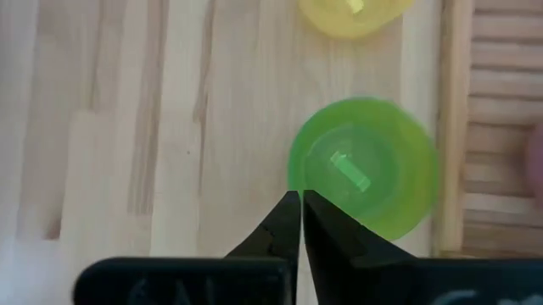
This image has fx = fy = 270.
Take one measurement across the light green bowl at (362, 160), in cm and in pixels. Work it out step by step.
Physical span ≈ 12.4 cm
Edges: (303, 126), (436, 195)
Span in the image = √((436 - 303)² + (195 - 126)²) = 150 px
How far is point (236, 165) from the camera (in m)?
0.267
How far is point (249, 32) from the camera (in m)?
0.274
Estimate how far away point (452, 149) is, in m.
0.244
